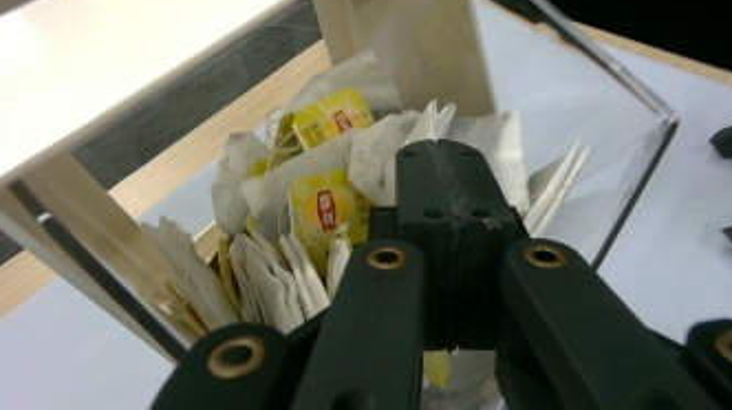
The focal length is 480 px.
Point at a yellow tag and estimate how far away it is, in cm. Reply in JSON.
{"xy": [340, 113], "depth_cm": 19.0}
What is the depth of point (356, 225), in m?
0.164
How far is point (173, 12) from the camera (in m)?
0.114
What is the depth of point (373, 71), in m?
0.195
